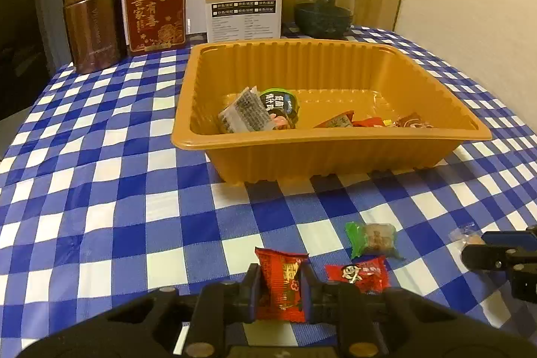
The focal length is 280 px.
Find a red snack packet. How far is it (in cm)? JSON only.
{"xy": [281, 286], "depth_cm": 14.7}
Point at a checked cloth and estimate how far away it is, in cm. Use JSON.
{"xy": [103, 204], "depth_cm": 19.8}
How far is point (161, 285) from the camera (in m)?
0.162
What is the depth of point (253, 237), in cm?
19.5
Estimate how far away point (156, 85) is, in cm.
33.8
